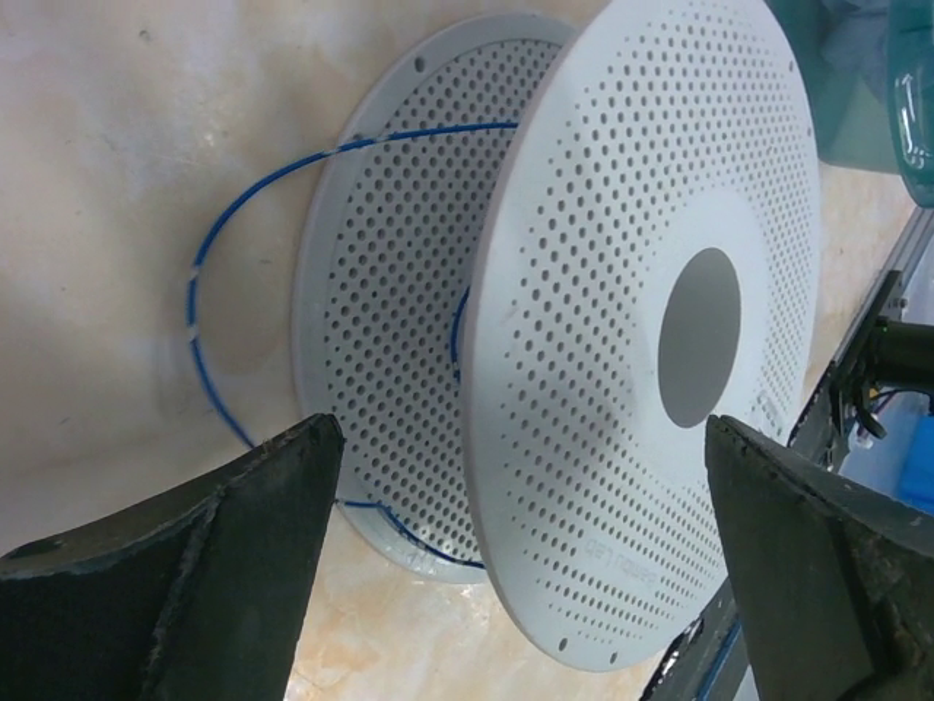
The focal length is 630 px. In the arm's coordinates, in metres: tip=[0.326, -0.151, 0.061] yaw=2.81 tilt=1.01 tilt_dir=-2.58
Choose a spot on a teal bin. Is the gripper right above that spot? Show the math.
Teal bin: at (912, 135)
Where the gripper would land: (521, 432)
Error right in the image ≈ 0.279 m
Error up in the image ≈ 0.103 m
Image right, in the arm's axes = (cos(yaw), sin(yaw)) = (cos(2.81), sin(2.81)) = (-0.946, 0.326)
Image up, in the arm's axes = (-sin(yaw), cos(yaw)) = (-0.326, -0.946)
Move = error right · image right + error up · image up = 0.279 · (-0.946, 0.326) + 0.103 · (-0.326, -0.946) = (-0.298, -0.006) m
Goal = tip + move = (0.326, -0.151) + (-0.298, -0.006) = (0.028, -0.157) m
Distance to move = √((-0.298)² + (-0.006)²) = 0.298 m
Lined up (within 0.02 m)? 0.298 ≥ 0.02, so no
